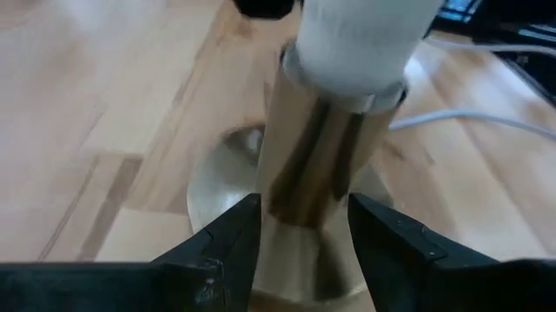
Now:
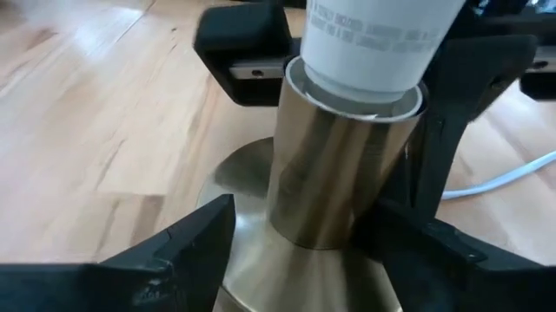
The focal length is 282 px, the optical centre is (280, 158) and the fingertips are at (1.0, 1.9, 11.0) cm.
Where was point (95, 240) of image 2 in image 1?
[74, 193]
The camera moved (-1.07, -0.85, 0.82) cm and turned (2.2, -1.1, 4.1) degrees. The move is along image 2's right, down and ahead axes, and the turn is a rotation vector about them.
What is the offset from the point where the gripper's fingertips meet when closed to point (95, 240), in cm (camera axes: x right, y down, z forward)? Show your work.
Match in image 1: (74, 193)
Lens distortion: small
Without the rotation = (74, 193) rotated by (-2.2, 1.1, -4.1) degrees = (84, 218)
Parallax in y = 218 − 240 = -22 px
Pixels from centre = 218 − 158 = 60 px
Depth = (focal length × move down − pixels from centre × move ahead) / parallax = (282 × (-0.85) − 60 × 0.82) / (-22) = (-239.7 − 49.2) / (-22) = -288.9 / (-22) = 13.1 cm
Right of the camera = (x − centre x) × depth / focal length = (95 − 280) × 13.1 / 282 = -8.6 cm
Down from the camera = (y − centre y) × depth / focal length = (240 − 158) × 13.1 / 282 = 3.8 cm
From the fingertips = (right, down, depth) − fingertips = (-8.6, 3.8, 13.1) − (1.0, 1.9, 11.0) = (-9.6, 1.9, 2.1) cm
Between the fingers? no
